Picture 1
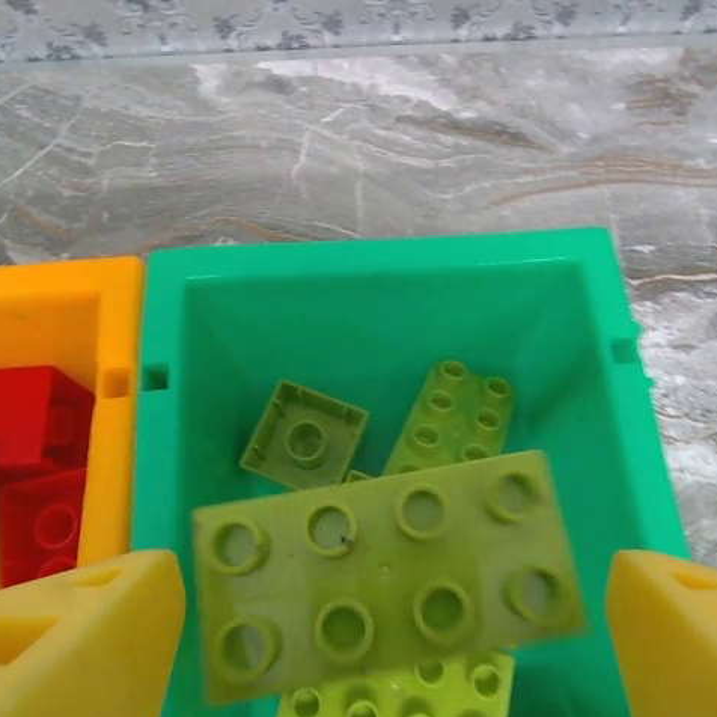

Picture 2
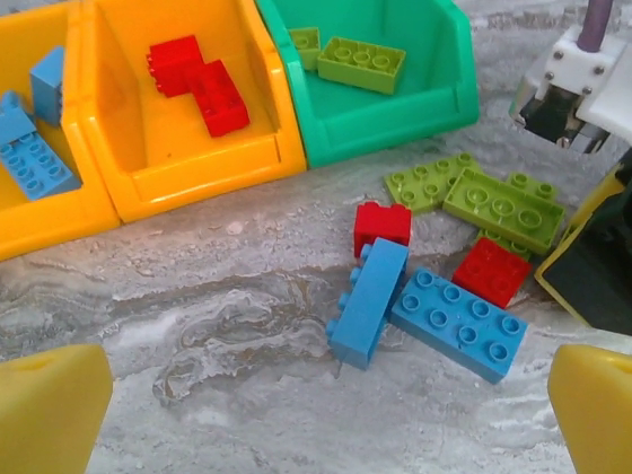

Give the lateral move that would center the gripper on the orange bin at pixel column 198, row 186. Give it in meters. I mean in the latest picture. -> 0.080 m left.
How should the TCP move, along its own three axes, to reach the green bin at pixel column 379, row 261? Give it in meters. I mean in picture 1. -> 0.004 m left, 0.030 m up and 0.077 m forward to get there.
